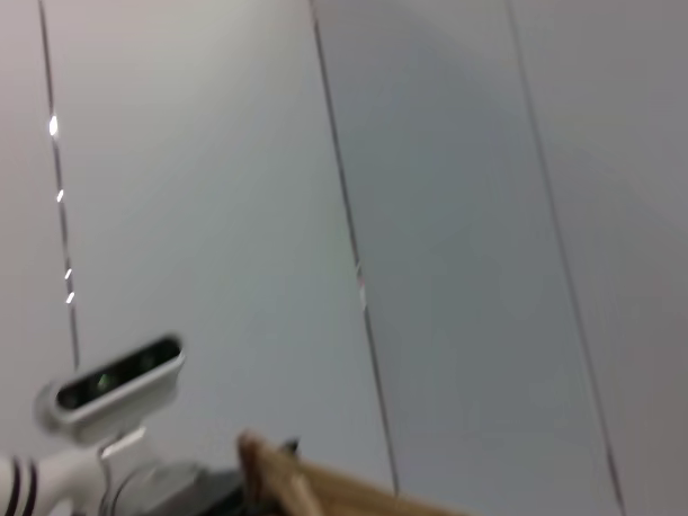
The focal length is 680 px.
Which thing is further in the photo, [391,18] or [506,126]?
[391,18]

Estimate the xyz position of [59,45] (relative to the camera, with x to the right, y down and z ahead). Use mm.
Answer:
(-382, -285, 924)

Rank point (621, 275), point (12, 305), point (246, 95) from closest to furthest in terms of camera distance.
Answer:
point (621, 275)
point (12, 305)
point (246, 95)

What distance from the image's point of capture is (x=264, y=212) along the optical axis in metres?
1.01

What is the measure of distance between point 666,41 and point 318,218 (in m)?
0.56

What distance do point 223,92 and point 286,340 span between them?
37.9 centimetres

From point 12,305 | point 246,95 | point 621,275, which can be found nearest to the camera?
point 621,275

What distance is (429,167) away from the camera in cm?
89.8

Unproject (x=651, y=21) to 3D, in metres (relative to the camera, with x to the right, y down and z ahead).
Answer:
(0.279, -0.214, 0.624)

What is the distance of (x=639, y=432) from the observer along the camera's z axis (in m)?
0.66

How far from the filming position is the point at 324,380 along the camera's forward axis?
1.00 metres

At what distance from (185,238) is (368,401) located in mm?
360

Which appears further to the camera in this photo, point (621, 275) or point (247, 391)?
point (247, 391)

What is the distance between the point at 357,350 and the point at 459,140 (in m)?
0.36

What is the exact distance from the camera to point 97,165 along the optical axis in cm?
91.7

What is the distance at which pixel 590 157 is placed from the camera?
687 millimetres

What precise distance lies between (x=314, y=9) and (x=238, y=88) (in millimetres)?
202

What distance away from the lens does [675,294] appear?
0.62 meters

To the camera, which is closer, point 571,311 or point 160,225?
point 571,311

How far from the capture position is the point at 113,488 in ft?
1.30

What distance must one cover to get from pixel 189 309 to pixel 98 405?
0.56 m

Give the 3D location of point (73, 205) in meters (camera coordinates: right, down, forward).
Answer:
(-0.351, -0.068, 0.894)

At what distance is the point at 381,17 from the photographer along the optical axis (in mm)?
969
